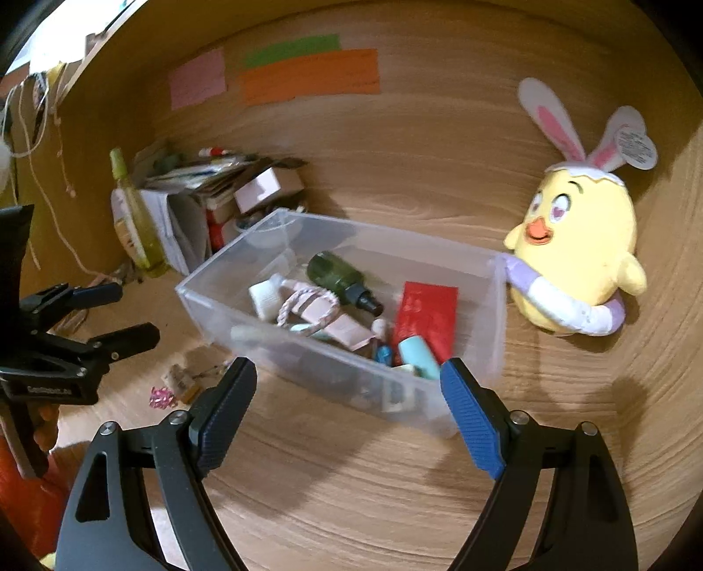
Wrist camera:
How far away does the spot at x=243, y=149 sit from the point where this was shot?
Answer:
roughly 373mm
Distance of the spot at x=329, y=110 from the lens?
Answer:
roughly 299mm
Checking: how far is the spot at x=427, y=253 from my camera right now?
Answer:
roughly 262mm
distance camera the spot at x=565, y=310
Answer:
roughly 165mm
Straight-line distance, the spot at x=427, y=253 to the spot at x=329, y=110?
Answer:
roughly 228mm
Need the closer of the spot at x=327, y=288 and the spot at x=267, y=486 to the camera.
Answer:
the spot at x=267, y=486
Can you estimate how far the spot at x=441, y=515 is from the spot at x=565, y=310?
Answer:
roughly 180mm
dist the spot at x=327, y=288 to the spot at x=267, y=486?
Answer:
roughly 188mm
